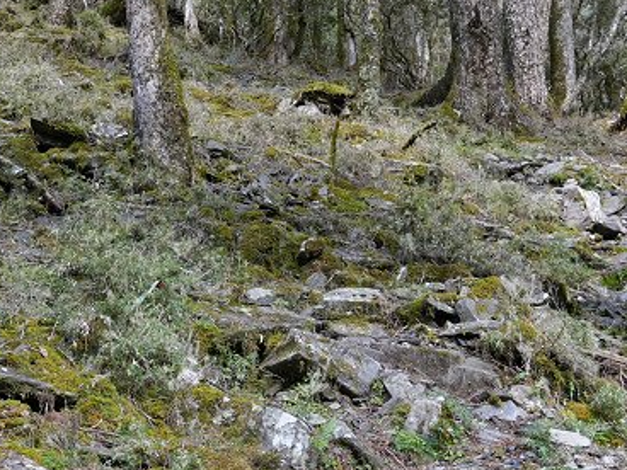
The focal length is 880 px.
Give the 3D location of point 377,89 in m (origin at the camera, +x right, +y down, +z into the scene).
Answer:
(0.90, -2.15, 13.49)

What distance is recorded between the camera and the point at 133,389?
14.0 ft

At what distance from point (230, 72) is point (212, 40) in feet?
18.9

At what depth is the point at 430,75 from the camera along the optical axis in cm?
2881

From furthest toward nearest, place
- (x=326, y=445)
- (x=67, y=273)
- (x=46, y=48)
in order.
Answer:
(x=46, y=48), (x=67, y=273), (x=326, y=445)

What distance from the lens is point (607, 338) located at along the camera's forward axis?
20.2 ft

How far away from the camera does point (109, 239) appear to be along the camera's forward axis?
19.0ft

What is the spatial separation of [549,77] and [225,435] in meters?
16.4

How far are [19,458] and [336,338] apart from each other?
2.58 m

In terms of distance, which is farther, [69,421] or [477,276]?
[477,276]

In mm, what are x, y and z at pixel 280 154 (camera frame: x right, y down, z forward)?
(-398, -917, 10111)

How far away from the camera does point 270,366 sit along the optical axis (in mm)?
4775

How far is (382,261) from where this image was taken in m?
7.13

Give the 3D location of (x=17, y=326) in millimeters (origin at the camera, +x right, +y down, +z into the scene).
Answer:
(-1579, 488, 4516)

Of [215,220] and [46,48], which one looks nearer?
[215,220]

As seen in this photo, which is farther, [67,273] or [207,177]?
[207,177]

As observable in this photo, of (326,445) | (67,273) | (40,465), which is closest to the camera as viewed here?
(40,465)

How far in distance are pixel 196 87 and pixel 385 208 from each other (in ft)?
19.5

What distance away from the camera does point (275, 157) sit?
32.7 ft

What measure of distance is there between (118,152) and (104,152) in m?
0.14

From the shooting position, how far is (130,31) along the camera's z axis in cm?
837

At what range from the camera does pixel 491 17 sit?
529 inches

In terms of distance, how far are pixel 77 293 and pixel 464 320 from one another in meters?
2.52
